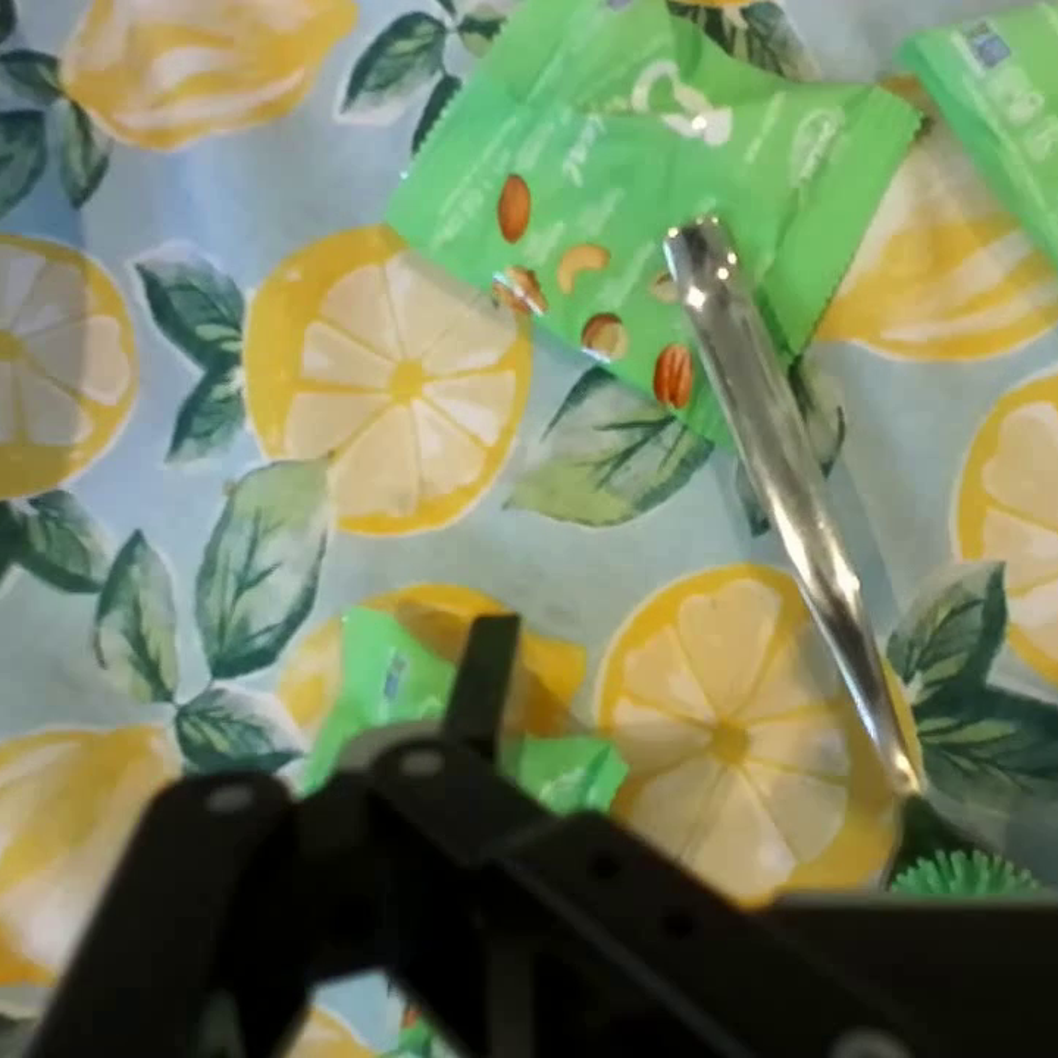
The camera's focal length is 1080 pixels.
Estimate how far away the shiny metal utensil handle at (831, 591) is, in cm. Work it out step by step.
Actual size ≈ 13.7 cm
Edge pixels: (686, 225), (911, 792)
Size in the image = sqrt((911 - 686)^2 + (792 - 225)^2) = 610 px
Depth = focal length * actual size / size in the image = 1080 * 13.7 / 610 = 24.3 cm
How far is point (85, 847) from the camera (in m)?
0.26
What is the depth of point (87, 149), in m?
0.29
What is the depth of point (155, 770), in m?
0.27
